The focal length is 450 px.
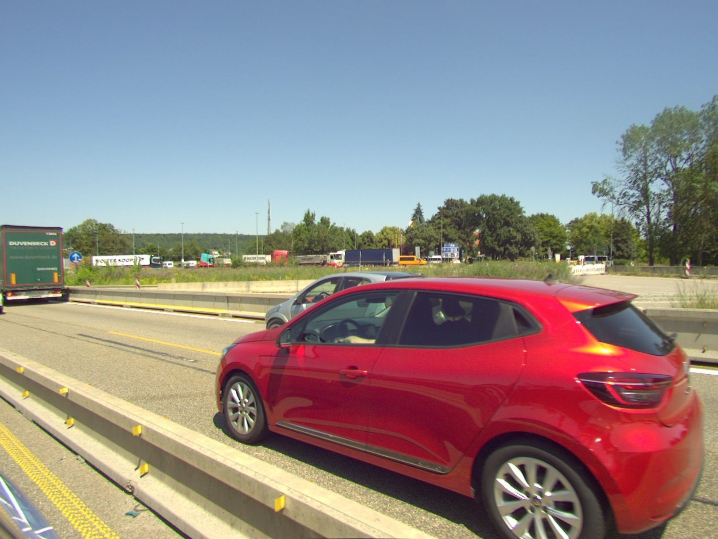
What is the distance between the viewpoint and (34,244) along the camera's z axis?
22.7 metres

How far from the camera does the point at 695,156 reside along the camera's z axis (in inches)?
2007

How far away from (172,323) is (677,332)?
13704 millimetres

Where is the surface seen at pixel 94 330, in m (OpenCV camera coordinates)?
(-7.38, 1.66, 12.55)

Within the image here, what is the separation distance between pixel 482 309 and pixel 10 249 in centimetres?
2603

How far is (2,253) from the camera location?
2238cm

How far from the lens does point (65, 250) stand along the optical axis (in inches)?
933

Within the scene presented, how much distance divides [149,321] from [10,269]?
40.3 ft

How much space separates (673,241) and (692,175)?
298 inches

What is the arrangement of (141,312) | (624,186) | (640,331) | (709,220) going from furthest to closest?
(624,186)
(709,220)
(141,312)
(640,331)

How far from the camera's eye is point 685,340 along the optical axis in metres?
2.00

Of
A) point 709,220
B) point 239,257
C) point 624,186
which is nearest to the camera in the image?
point 709,220

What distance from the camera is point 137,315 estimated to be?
16651 millimetres

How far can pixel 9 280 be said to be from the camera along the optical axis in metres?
21.9

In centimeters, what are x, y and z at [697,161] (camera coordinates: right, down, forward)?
(3533, -1094, 4646)

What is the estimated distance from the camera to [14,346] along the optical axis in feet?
32.2

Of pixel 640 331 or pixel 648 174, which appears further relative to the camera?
pixel 648 174

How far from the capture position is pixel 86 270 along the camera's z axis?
54.0 metres

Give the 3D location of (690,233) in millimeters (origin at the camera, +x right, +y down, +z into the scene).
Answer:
(36124, -3758, 48520)

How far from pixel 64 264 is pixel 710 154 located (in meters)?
56.5

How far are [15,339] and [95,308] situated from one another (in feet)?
35.9

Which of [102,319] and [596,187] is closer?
[102,319]

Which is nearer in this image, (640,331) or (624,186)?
(640,331)
